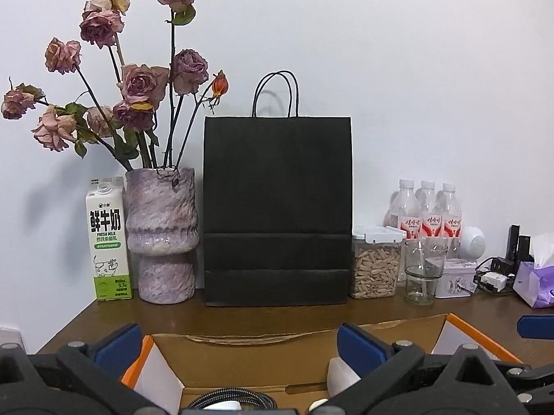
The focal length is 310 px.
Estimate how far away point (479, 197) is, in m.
0.597
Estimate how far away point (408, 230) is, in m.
0.556
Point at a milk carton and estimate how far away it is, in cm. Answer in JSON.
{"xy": [104, 201], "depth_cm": 52.2}
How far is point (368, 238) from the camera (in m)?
0.503
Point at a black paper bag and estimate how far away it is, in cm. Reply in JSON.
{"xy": [278, 177], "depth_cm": 49.8}
